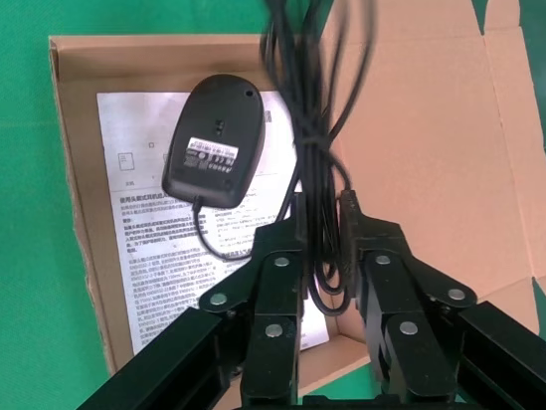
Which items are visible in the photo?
Cardboard box, printed paper, black corded device, bundled cable, gripper jaws

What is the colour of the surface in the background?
Green

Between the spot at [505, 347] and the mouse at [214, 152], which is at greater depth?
the mouse at [214, 152]

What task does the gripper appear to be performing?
The gripper appears to be moving a bundled cable into or out of an open box.

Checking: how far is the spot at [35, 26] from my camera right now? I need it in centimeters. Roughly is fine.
28 cm

